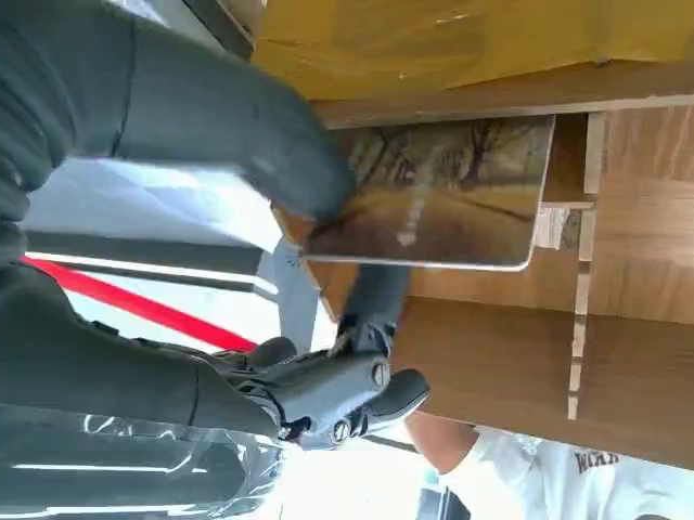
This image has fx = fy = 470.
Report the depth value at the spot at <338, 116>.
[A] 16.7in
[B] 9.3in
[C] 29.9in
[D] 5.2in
D
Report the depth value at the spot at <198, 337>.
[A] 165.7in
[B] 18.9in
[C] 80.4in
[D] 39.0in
D
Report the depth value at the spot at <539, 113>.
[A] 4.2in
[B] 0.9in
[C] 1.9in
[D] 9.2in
A
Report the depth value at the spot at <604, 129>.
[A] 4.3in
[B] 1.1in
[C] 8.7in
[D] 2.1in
A
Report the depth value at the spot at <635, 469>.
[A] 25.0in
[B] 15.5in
A
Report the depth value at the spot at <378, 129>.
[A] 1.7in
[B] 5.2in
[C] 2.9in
B
